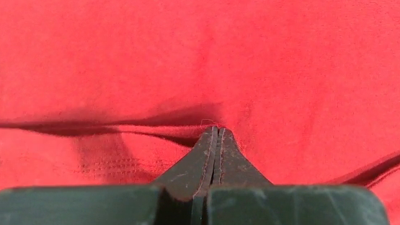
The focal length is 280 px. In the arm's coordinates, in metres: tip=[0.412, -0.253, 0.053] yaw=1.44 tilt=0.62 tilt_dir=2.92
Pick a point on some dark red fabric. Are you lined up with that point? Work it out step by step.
Dark red fabric: pixel (286, 33)
Where the gripper would land if it went straight down: (217, 115)
Offset right in the image ≈ 0.041 m
Offset up in the image ≈ 0.051 m
Image right, in the arm's axes = (cos(yaw), sin(yaw)) = (cos(1.44), sin(1.44)) = (0.130, 0.991)
Image up, in the arm's axes = (-sin(yaw), cos(yaw)) = (-0.991, 0.130)
Move = offset right × image right + offset up × image up = 0.041 × (0.130, 0.991) + 0.051 × (-0.991, 0.130) = (-0.045, 0.047) m
Target = tip + move = (0.412, -0.253) + (-0.045, 0.047) = (0.367, -0.206) m
Distance to move = √((-0.045)² + 0.047²) = 0.065 m
Lined up (within 0.02 m)? 0.065 ≥ 0.02, so no
